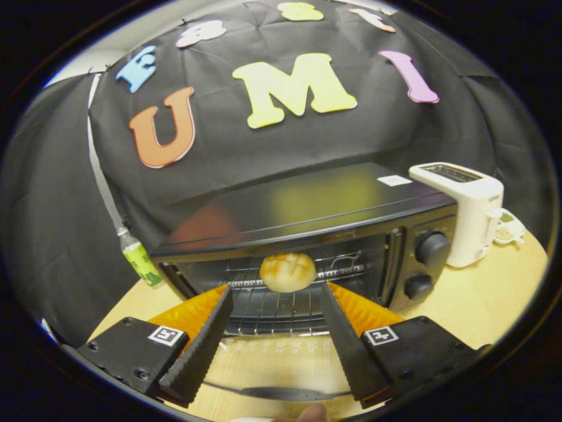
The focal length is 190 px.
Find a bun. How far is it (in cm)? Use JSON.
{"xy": [288, 271], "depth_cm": 21.2}
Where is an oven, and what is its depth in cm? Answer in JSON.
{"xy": [308, 228], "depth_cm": 13.7}
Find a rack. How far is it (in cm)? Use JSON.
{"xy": [273, 308], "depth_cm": 25.0}
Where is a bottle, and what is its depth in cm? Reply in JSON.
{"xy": [139, 258], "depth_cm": 35.4}
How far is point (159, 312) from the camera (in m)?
0.286
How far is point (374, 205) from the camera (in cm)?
14.3
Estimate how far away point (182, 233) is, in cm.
20.6
